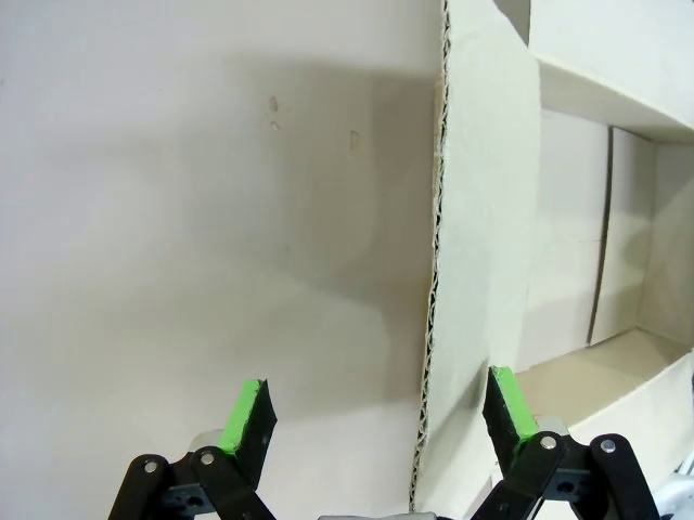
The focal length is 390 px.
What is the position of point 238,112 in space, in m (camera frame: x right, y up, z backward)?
(-0.072, 0.104, -0.221)

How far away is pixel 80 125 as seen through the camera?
0.610 ft

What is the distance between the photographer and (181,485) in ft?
0.291

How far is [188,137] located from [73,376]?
0.181m

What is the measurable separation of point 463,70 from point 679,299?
463 mm

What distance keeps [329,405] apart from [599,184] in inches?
13.36

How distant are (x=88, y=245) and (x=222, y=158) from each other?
0.335ft

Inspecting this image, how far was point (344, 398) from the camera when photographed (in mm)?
300

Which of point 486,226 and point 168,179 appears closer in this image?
point 486,226

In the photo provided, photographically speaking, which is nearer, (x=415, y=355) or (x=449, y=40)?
(x=449, y=40)

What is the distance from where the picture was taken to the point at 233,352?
0.258m

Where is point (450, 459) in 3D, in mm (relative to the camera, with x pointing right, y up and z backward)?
(40, -75, -148)

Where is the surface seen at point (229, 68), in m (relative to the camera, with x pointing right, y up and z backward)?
(-0.078, 0.132, -0.212)

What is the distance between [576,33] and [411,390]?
0.974 feet

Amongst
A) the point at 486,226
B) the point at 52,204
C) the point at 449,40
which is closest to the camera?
the point at 449,40

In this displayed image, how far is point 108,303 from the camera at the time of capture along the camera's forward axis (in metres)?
0.219

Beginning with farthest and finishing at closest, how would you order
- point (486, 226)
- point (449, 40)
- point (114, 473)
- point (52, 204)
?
1. point (114, 473)
2. point (52, 204)
3. point (486, 226)
4. point (449, 40)

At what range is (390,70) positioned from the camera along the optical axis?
249mm

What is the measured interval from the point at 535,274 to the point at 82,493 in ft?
1.454

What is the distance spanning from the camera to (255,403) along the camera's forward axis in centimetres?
12.7

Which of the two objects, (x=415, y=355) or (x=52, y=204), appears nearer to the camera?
(x=52, y=204)

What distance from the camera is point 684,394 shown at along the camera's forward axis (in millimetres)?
346

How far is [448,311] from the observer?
0.125 meters
